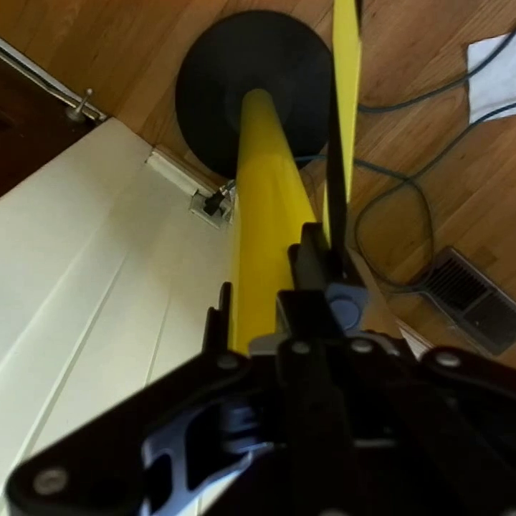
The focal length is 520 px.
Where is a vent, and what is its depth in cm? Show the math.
Position in the image: (481, 309)
Edge pixels: (457, 324), (492, 282)
Apparent size = √((492 − 457)² + (324 − 282)²) = 55 px
Physical size ≈ 13.3 cm
Depth = focal length × physical size / apparent size = 520 × 13.3 / 55 = 125.7 cm
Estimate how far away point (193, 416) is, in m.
0.105
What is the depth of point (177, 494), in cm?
10.6
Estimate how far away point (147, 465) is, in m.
0.093
